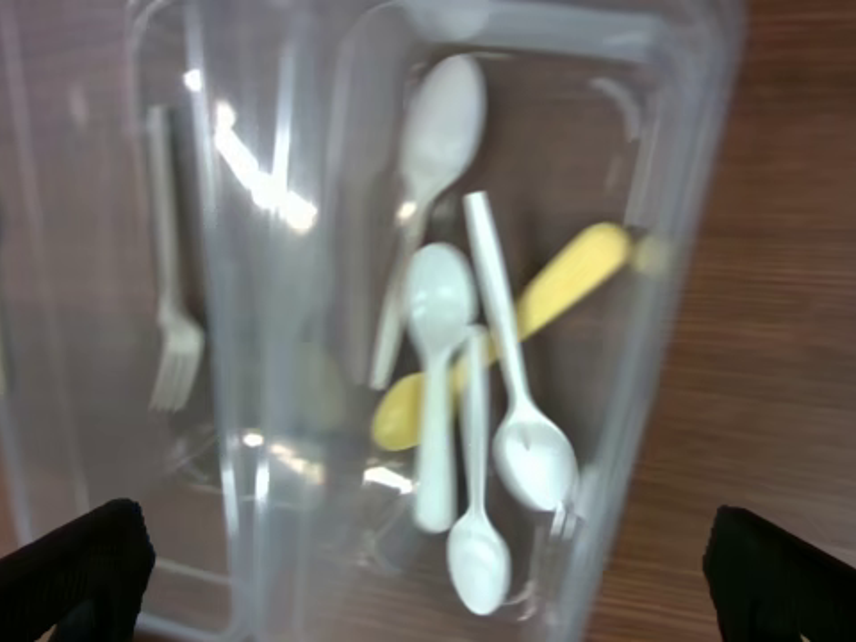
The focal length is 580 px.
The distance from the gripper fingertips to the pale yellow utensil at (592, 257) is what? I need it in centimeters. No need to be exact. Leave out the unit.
19
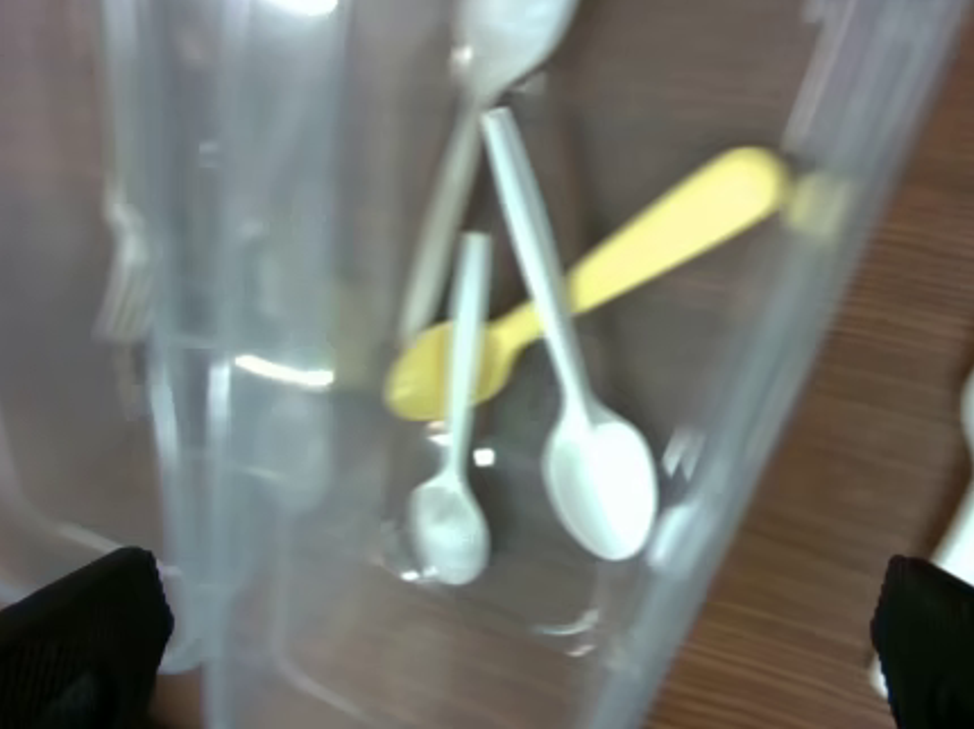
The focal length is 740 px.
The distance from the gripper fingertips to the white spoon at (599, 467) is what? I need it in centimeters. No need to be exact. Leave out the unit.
18
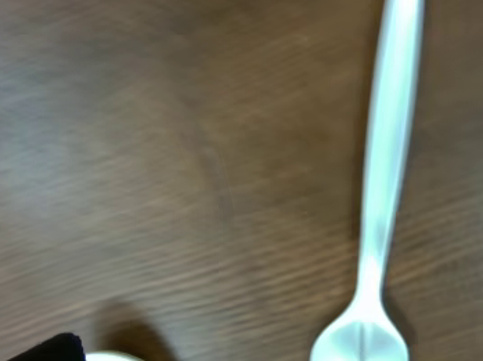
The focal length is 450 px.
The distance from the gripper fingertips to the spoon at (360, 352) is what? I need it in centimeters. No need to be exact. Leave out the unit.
8
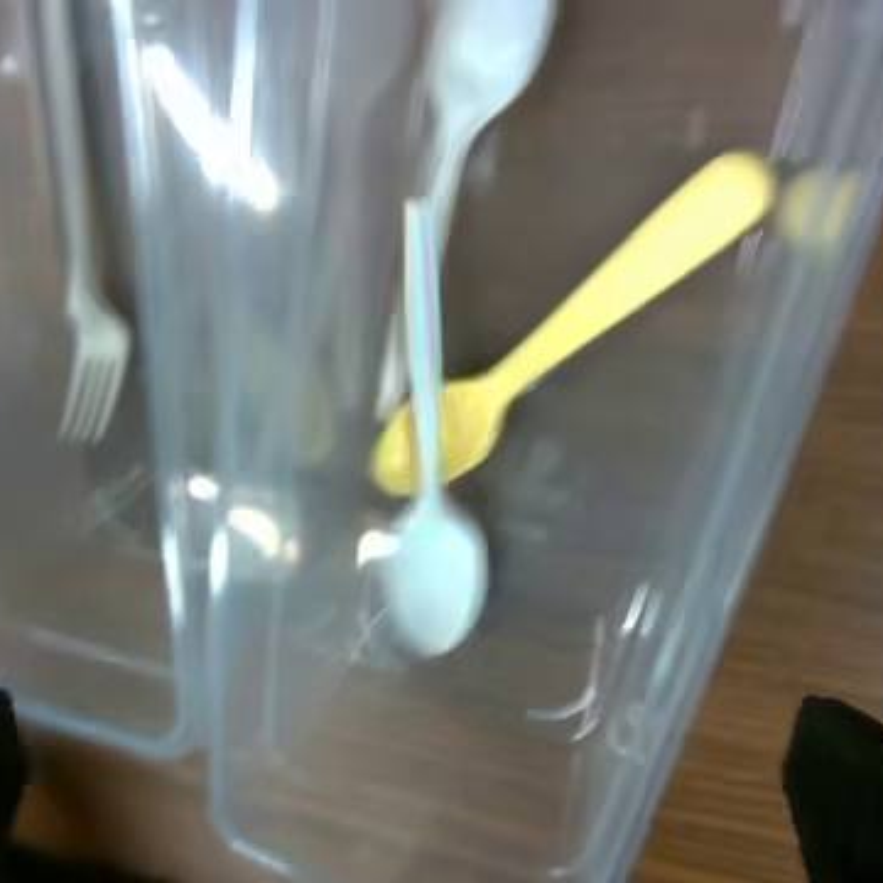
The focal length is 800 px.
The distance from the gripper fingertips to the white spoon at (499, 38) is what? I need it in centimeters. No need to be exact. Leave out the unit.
21
